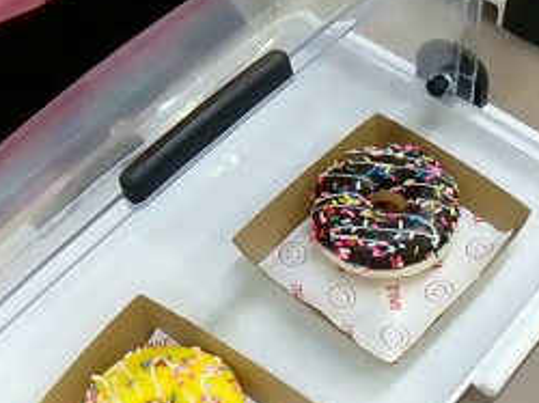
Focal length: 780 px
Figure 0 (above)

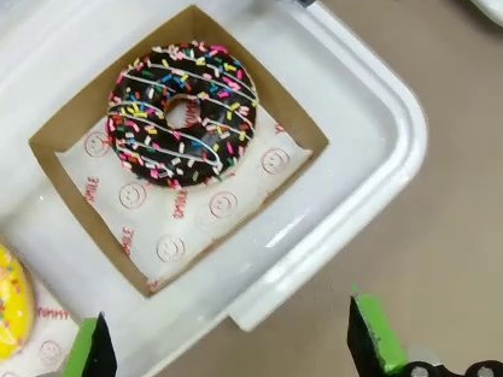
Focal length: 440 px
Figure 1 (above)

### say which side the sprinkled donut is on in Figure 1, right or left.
Left.

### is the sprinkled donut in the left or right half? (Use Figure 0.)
Right.

